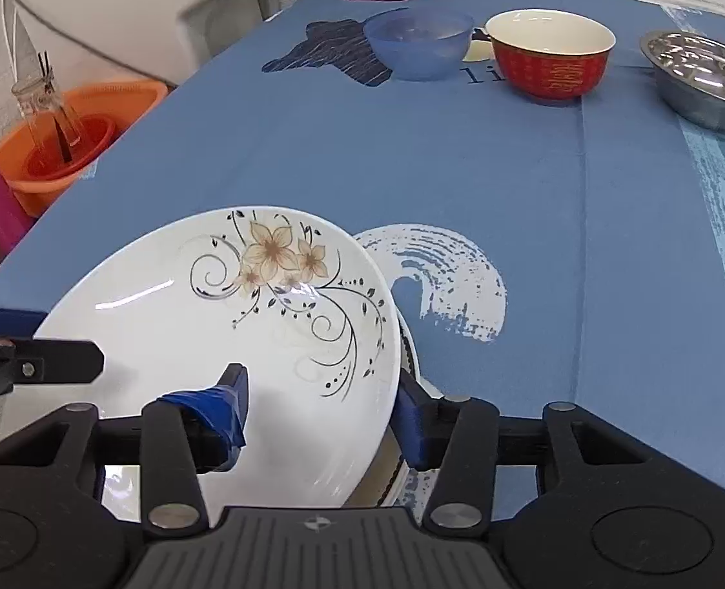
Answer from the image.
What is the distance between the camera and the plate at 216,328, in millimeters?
183 mm

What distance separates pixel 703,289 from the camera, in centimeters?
22.0 cm

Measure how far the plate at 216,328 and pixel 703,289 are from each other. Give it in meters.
0.251 m

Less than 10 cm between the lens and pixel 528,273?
no

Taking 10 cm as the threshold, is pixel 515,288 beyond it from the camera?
yes

